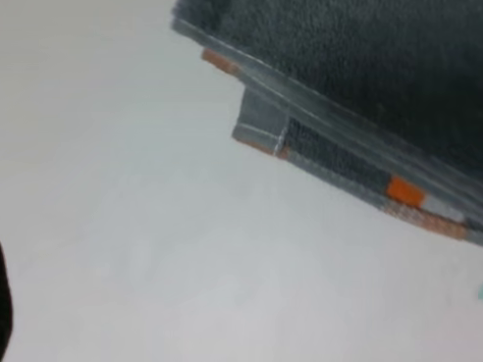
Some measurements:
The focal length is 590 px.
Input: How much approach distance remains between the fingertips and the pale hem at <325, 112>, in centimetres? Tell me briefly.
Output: Roughly 6.6 cm.
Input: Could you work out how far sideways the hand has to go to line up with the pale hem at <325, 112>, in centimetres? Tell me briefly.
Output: Maybe 2.6 cm to the right.
